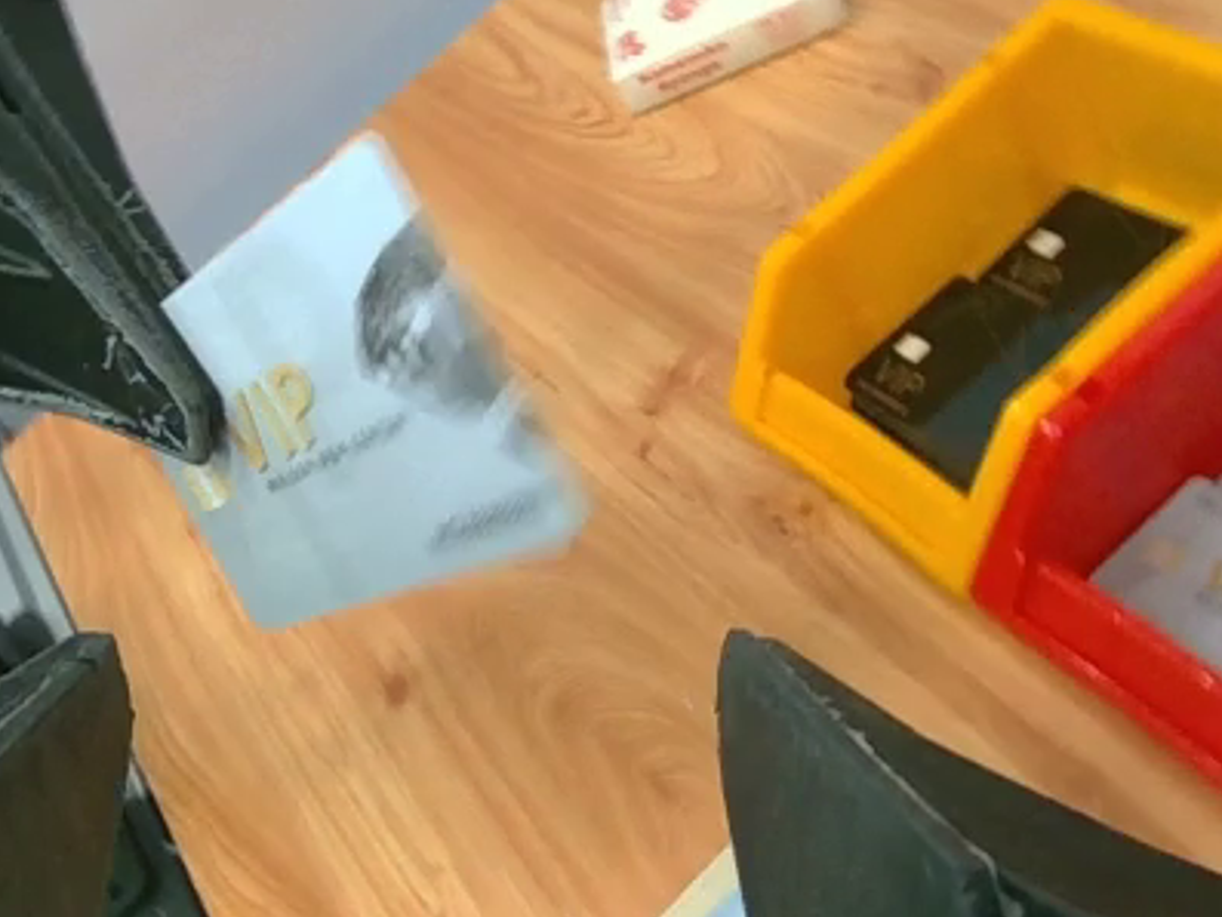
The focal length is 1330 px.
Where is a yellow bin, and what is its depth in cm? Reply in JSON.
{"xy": [1109, 103], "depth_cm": 45.9}
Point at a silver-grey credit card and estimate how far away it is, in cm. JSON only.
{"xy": [383, 481], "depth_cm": 18.8}
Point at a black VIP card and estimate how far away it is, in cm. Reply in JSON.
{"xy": [1001, 324], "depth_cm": 47.6}
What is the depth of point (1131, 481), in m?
0.399
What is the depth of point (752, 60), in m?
0.633
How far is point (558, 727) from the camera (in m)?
0.493
